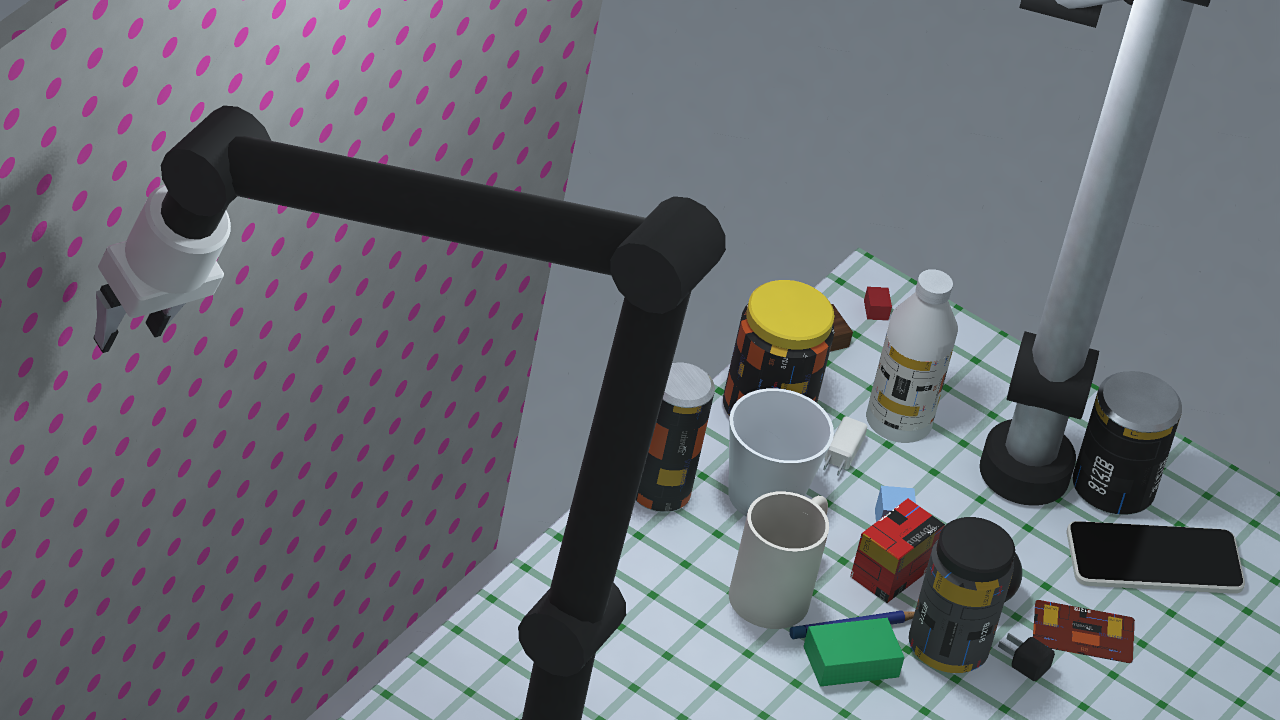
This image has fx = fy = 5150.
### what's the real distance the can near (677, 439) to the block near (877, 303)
My estimate is 35 cm.

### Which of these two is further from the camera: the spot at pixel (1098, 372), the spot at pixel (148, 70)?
My answer is the spot at pixel (1098, 372).

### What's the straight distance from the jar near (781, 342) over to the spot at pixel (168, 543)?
Close to 57 cm.

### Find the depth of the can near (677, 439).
431 cm, roughly.

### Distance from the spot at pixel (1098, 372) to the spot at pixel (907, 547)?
It's about 125 cm.

